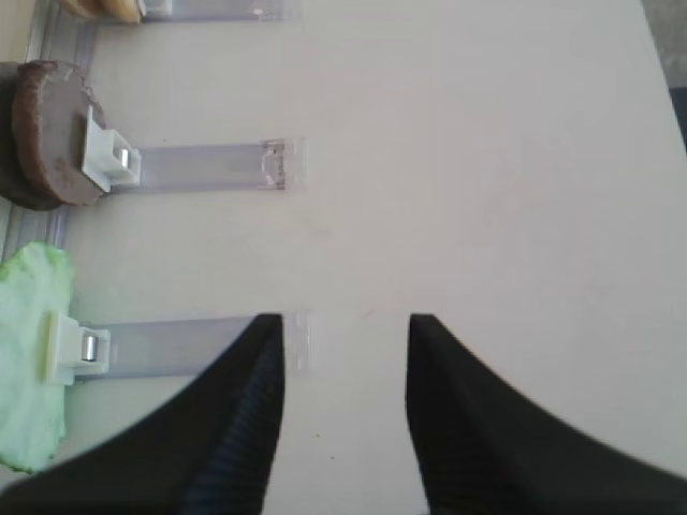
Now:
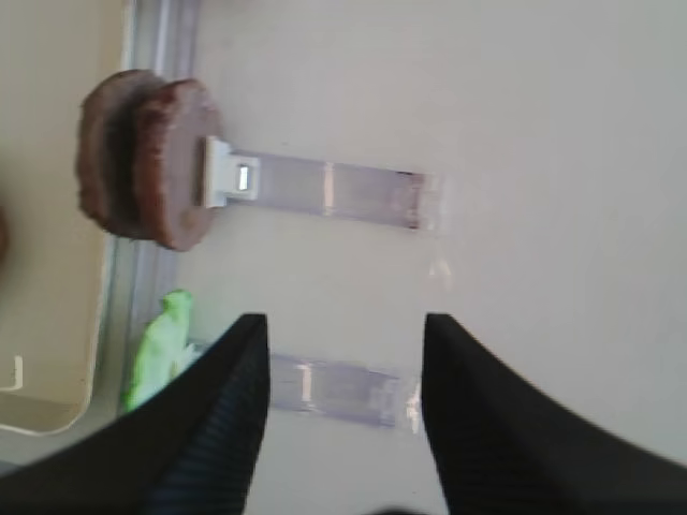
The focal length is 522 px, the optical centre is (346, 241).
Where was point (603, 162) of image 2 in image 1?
[424, 113]
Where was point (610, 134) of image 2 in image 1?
[423, 93]
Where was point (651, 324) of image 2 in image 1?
[498, 226]
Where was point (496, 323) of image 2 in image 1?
[369, 251]
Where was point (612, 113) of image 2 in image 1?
[420, 79]
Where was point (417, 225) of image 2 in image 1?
[284, 184]
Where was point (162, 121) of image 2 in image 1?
[36, 70]
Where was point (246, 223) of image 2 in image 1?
[131, 208]
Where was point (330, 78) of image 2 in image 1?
[196, 88]
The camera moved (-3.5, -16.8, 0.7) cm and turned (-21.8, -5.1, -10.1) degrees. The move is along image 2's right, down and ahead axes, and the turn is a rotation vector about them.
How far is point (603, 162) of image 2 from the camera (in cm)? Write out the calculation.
Match in image 1: (424, 113)
Lens distortion: small
With the camera's turn undone = (424, 113) rotated by (21.8, 5.1, 10.1) degrees = (538, -112)
Disparity in y = -112 - 162 = -274 px
Pixels from centre = -112 - 241 = -353 px
Depth = (focal length * move down - pixels from centre * move ahead) / disparity = (522 * (-16.8) - (-353) * 0.7) / (-274) = (-8769.6 - (-247.1)) / (-274) = -8522.5 / (-274) = 31.1 cm
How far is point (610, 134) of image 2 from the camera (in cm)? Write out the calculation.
Match in image 1: (423, 93)
Lens distortion: small
With the camera's turn undone = (423, 93) rotated by (21.8, 5.1, 10.1) degrees = (544, -141)
Disparity in y = -141 - 134 = -275 px
Pixels from centre = -141 - 241 = -382 px
Depth = (focal length * move down - pixels from centre * move ahead) / disparity = (522 * (-16.8) - (-382) * 0.7) / (-275) = (-8769.6 - (-267.4)) / (-275) = -8502.2 / (-275) = 30.9 cm
